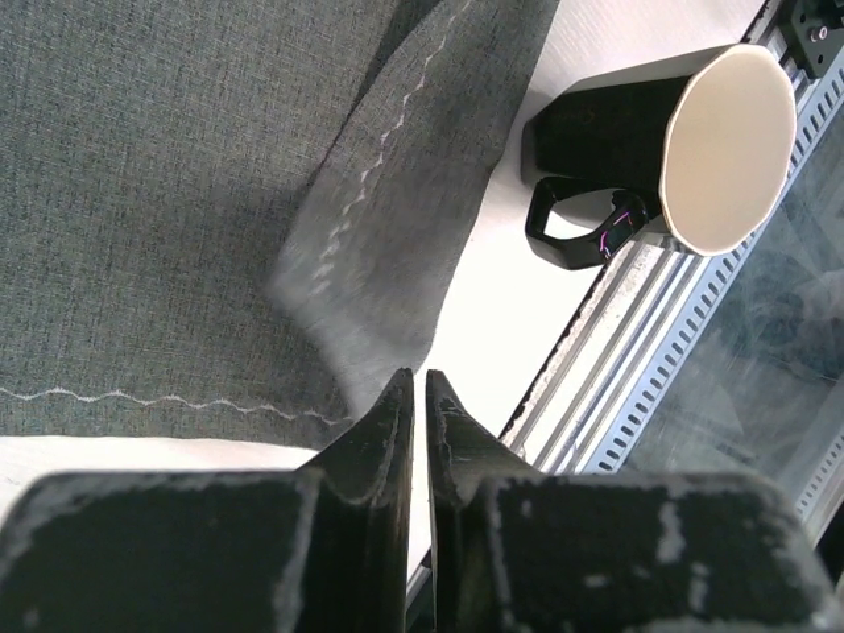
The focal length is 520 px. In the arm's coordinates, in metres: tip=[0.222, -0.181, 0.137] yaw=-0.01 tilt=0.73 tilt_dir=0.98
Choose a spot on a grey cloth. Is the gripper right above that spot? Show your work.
Grey cloth: pixel (174, 128)
Spot straight below the gripper: (315, 295)
Error right in the picture ≈ -0.053 m
Error up in the picture ≈ 0.076 m
Picture right, in the arm's axes = (cos(yaw), sin(yaw)) = (cos(-0.01), sin(-0.01)) = (1.000, -0.010)
Picture up, in the arm's axes = (-sin(yaw), cos(yaw)) = (0.010, 1.000)
Move = error right · picture right + error up · picture up = -0.053 · (1.000, -0.010) + 0.076 · (0.010, 1.000) = (-0.052, 0.077) m
Target = tip + move = (0.222, -0.181) + (-0.052, 0.077) = (0.170, -0.104) m
Distance to move = √((-0.052)² + 0.077²) = 0.093 m
Lined up (within 0.02 m)? 0.093 ≥ 0.02, so no
